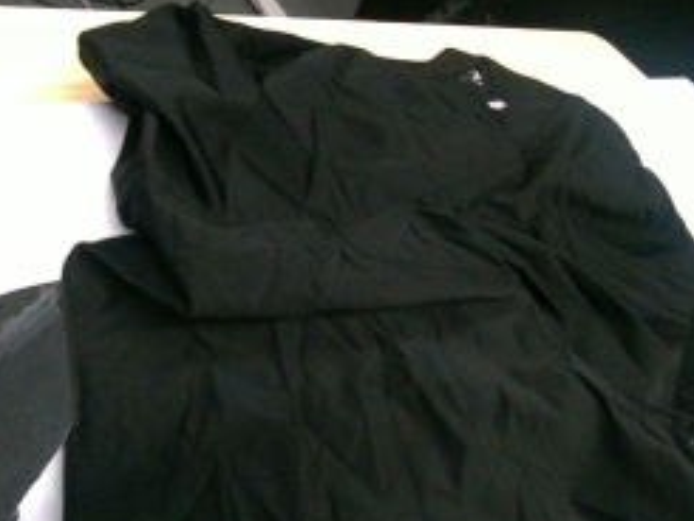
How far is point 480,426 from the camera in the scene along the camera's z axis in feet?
0.763

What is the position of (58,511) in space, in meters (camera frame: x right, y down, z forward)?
(-0.078, 0.067, 0.160)

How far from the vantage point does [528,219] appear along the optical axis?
12.95 inches

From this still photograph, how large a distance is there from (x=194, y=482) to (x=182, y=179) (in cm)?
11.8

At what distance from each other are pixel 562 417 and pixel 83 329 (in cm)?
18.5

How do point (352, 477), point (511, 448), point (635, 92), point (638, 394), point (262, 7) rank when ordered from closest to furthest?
point (352, 477), point (511, 448), point (638, 394), point (635, 92), point (262, 7)

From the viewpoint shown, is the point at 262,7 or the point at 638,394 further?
the point at 262,7

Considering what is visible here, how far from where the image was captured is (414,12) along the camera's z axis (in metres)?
1.552

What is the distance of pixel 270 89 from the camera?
293mm

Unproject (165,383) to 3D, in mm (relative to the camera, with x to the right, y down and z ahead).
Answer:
(-58, 39, 193)

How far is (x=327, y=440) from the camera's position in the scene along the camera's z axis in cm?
20.5

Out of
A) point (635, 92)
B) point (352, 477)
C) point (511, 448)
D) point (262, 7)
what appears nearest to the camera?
point (352, 477)

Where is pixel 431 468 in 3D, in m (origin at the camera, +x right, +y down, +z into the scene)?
(0.029, 0.072, 0.214)

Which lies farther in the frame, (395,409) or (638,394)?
(638,394)

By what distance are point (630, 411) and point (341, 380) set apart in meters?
0.133

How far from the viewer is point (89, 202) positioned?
0.224m

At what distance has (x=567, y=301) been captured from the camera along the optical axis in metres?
0.299

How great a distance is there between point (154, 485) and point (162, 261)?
7.7 centimetres

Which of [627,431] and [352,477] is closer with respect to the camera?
[352,477]

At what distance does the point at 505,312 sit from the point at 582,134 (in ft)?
0.561

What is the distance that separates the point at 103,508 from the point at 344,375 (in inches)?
3.60

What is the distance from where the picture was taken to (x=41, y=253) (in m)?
0.203

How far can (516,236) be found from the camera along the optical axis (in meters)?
0.310
